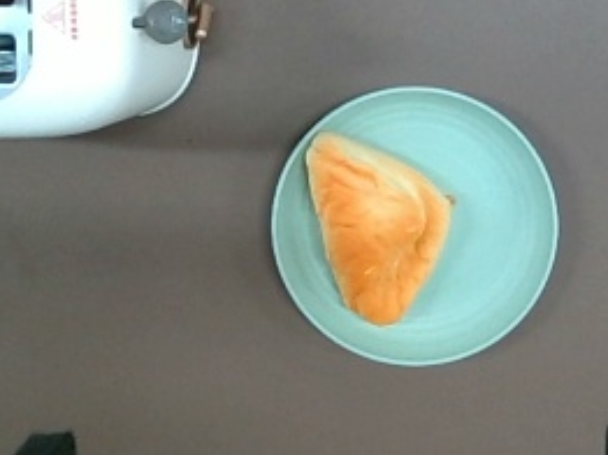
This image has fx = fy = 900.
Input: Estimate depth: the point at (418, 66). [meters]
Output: 0.62 meters
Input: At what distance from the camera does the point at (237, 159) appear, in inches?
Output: 26 inches
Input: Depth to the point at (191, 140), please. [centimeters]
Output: 65 centimeters
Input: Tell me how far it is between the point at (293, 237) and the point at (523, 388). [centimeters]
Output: 20 centimeters
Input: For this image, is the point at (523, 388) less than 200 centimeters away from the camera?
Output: yes
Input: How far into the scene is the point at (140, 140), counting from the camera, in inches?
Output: 26 inches
